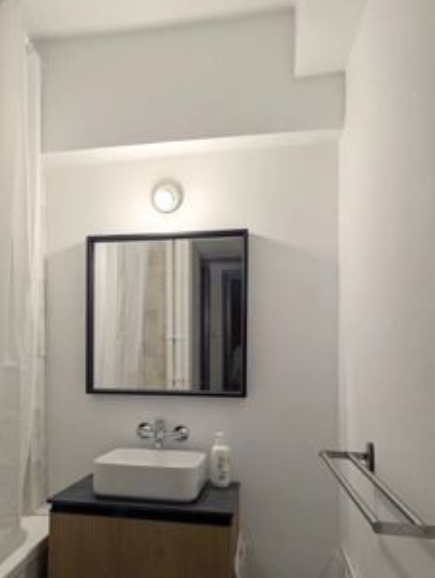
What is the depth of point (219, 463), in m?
2.035
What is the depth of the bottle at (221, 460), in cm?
206.0
